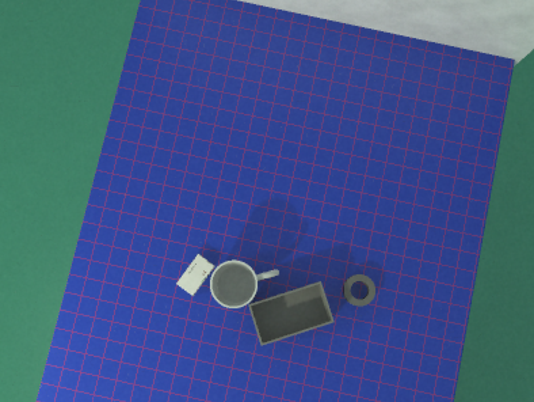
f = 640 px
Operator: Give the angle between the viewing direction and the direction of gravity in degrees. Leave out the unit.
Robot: 8
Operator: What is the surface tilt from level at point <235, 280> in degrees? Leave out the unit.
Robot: 0
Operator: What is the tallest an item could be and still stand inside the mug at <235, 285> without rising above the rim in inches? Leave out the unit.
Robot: 3
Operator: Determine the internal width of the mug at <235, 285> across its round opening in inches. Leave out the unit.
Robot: 3
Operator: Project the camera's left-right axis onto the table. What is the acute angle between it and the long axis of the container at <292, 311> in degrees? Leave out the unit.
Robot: 18
